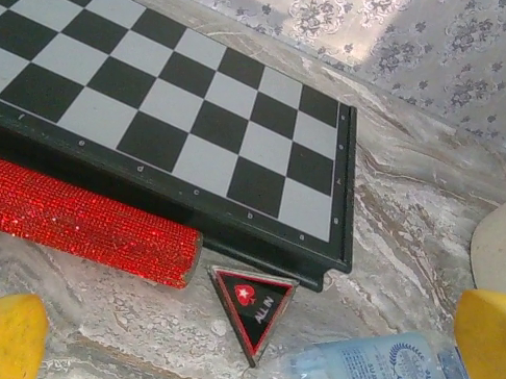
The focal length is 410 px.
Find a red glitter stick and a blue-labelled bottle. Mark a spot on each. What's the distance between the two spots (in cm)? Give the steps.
Red glitter stick: at (40, 208), depth ≈ 22.6 cm
Blue-labelled bottle: at (394, 375), depth ≈ 22.9 cm
Gap across the image ≈ 22.0 cm
Depth gap = 22.9 - 22.6 = 0.3 cm
Straight-line distance = √(gap across the image² + depth gap²) = √(22.0² + 0.3²) = 22.0 cm
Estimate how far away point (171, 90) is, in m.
0.315
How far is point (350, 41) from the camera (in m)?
0.511
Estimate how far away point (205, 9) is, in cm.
47.6
